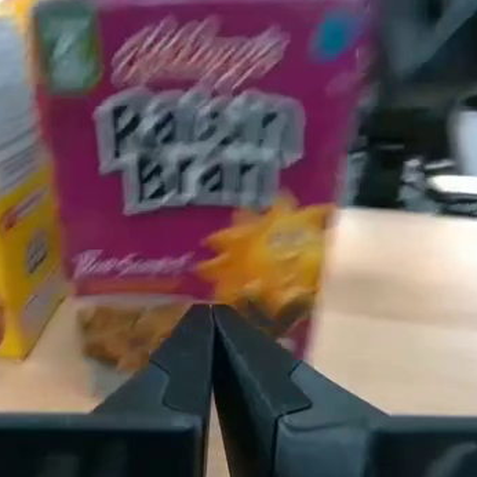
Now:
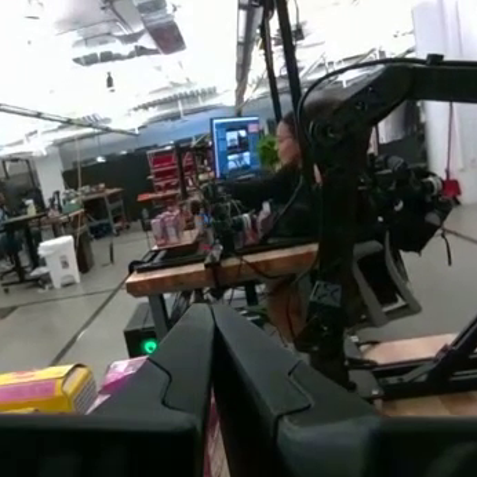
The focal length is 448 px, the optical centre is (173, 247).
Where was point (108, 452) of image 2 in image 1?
on the gripper
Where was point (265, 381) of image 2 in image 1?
on the gripper
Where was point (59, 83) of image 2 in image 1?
out of view
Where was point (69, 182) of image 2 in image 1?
out of view
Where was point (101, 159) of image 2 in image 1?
out of view
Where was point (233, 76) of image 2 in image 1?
out of view
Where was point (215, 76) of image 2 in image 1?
out of view
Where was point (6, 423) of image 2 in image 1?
on the gripper
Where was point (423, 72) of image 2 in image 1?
moved
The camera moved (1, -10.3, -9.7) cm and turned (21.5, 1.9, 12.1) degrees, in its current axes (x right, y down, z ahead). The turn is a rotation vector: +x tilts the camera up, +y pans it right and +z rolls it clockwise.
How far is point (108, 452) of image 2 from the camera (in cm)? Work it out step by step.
In image 1: it moves with the camera, so can't triangulate
Estimated depth ≈ 3.5 cm
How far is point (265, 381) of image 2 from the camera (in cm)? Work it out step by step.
In image 1: it moves with the camera, so can't triangulate
Estimated depth ≈ 6.8 cm
